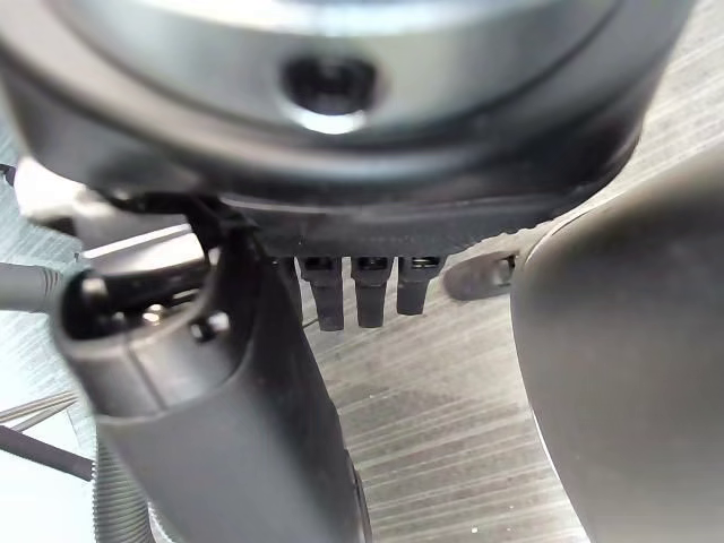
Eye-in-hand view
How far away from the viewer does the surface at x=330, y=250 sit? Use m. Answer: 0.081
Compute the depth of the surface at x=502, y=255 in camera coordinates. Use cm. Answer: 53.4
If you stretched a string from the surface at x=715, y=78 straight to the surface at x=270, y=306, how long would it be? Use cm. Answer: 71.4
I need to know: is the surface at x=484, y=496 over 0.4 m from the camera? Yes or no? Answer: Yes
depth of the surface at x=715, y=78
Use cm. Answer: 46.6
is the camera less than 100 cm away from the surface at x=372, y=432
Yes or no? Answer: Yes
